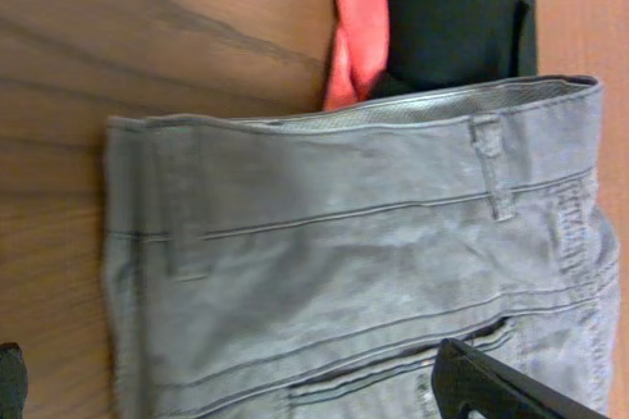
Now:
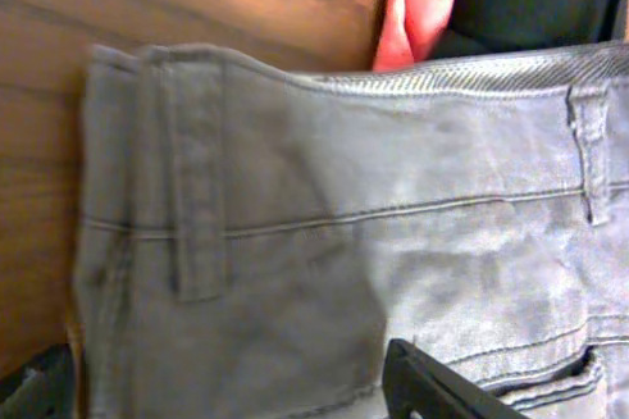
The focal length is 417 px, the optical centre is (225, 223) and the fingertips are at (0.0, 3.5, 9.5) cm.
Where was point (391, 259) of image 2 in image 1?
[327, 251]
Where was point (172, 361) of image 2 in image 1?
[172, 327]
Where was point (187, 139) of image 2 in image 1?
[175, 176]
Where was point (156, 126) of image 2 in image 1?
[154, 168]
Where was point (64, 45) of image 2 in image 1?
[88, 113]
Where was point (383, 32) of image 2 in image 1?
[330, 78]
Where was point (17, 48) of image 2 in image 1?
[58, 119]
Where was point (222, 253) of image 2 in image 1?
[202, 249]
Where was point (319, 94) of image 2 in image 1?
[271, 136]
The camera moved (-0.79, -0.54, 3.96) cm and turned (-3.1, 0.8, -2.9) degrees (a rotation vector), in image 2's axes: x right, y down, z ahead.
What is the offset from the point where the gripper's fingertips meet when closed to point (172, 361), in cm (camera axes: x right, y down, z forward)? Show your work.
Same point in image 1: (172, 327)
Lens distortion: small
Without the rotation = (172, 327) rotated by (3.1, -0.8, 2.9) degrees = (162, 301)
Parallax in y = 301 - 361 = -60 px
Pixels from centre = 301 - 223 = 78 px
Depth = (focal length * move down - pixels from centre * move ahead) / parallax = (417 * (-0.54) - 78 * 3.96) / (-60) = (-225.18 - 308.88) / (-60) = -534.06 / (-60) = 8.9 cm
Right of the camera = (x - centre x) * depth / focal length = (172 - 225) * 8.9 / 417 = -1.1 cm
Down from the camera = (y - centre y) * depth / focal length = (361 - 223) * 8.9 / 417 = 2.9 cm
From the fingertips = (right, down, depth) - fingertips = (-1.1, 2.9, 8.9) - (0.0, 3.5, 9.5) = (-1.1, -0.6, -0.6) cm
Would the fingertips close on that exact spot? yes
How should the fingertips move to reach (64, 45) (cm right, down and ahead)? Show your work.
Same point in image 1: (88, 113)
Lens distortion: small
Without the rotation = (88, 113) rotated by (3.1, -0.8, 2.9) degrees = (86, 81)
Parallax in y = 81 - 45 = 36 px
Pixels from centre = 81 - 223 = -142 px
Depth = (focal length * move down - pixels from centre * move ahead) / parallax = (417 * (-0.54) - (-142) * 3.96) / 36 = (-225.18 - (-562.32)) / 36 = 337.14 / 36 = 9.4 cm
Right of the camera = (x - centre x) * depth / focal length = (64 - 225) * 9.4 / 417 = -3.6 cm
Down from the camera = (y - centre y) * depth / focal length = (45 - 223) * 9.4 / 417 = -4.0 cm
From the fingertips = (right, down, depth) - fingertips = (-3.6, -4.0, 9.4) - (0.0, 3.5, 9.5) = (-3.6, -7.5, -0.1) cm
Would the fingertips close on that exact spot? no
